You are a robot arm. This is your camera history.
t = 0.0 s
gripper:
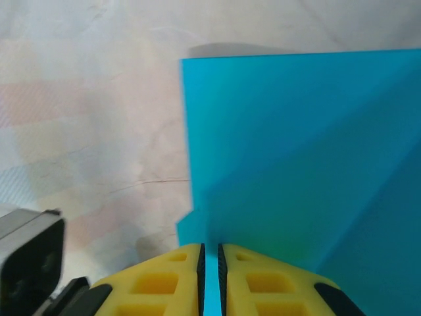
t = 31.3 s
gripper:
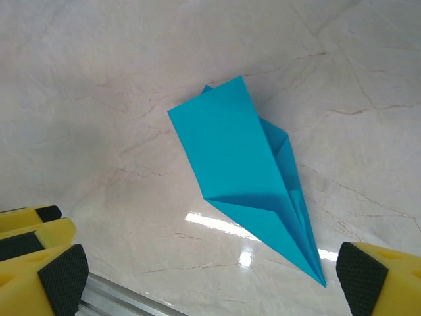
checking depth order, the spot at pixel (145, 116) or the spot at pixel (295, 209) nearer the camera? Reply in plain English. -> In the depth comparison of the spot at pixel (145, 116) and the spot at pixel (295, 209), the closer one is the spot at pixel (295, 209).
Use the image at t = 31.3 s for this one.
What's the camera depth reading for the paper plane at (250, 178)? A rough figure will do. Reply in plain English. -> In camera coordinates, the paper plane at (250, 178) has a depth of 217 mm.
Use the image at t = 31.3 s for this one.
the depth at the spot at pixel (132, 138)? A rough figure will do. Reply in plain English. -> The camera is separated from the spot at pixel (132, 138) by 296 mm.
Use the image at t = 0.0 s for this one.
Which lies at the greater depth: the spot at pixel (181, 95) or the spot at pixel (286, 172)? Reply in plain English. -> Between the spot at pixel (181, 95) and the spot at pixel (286, 172), the object deeper in the scene is the spot at pixel (181, 95).
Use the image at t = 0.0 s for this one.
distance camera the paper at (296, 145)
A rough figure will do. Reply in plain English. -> The paper at (296, 145) has a depth from the camera of 73 mm.
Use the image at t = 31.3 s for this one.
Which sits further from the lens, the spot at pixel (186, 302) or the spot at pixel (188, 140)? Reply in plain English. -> Comparing the spot at pixel (188, 140) with the spot at pixel (186, 302), the object at greater depth is the spot at pixel (186, 302).
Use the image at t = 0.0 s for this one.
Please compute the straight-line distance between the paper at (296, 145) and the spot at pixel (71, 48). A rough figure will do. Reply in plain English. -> The paper at (296, 145) and the spot at pixel (71, 48) are 135 mm apart.
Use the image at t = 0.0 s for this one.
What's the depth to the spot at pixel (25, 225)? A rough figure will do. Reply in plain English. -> The spot at pixel (25, 225) lies at roughly 115 mm from the camera.
